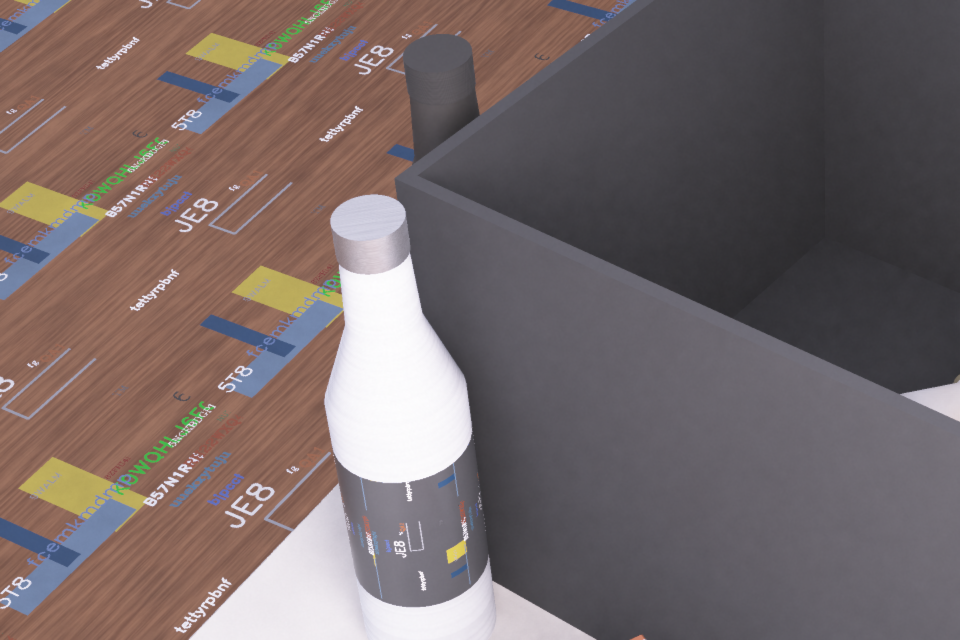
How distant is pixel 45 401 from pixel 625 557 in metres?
1.472

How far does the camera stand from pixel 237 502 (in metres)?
2.282

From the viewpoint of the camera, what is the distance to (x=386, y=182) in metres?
2.651

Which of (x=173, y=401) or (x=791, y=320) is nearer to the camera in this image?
(x=791, y=320)

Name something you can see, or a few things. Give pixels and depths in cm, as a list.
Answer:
- bottle [403, 444]: 99.8 cm

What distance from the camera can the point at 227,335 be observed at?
2474 millimetres

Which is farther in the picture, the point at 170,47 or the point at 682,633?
the point at 170,47

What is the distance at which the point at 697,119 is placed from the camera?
114.7 cm

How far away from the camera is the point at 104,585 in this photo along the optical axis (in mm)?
2214

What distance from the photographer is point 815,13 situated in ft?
3.919

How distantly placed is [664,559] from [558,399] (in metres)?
0.081

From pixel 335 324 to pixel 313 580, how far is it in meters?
1.344

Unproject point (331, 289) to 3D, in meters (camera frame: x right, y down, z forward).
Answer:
(-0.154, -0.032, 2.516)

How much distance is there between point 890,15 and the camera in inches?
46.11

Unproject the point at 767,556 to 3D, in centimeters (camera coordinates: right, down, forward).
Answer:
(11.4, 9.4, 96.4)

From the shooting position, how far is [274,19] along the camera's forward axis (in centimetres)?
292.9

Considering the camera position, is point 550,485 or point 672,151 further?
point 672,151

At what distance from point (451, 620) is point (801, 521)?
19.7 cm
